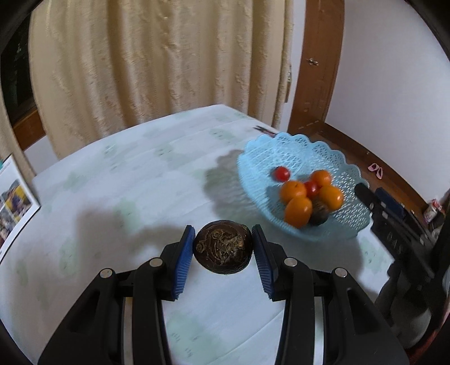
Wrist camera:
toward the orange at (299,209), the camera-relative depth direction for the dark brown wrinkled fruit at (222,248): farther
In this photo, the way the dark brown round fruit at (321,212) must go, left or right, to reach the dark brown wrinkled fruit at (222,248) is left.
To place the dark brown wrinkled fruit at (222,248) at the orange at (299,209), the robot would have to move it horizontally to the right in the image.
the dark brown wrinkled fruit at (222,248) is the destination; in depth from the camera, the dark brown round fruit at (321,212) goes closer
